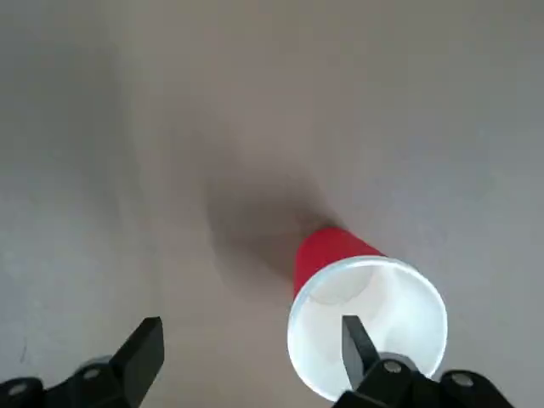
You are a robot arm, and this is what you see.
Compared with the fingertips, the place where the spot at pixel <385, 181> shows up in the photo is higher.
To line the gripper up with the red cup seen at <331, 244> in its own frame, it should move 41 mm right and 30 mm up.
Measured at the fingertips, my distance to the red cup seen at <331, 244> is 58 mm.
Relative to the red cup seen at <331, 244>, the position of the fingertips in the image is lower.
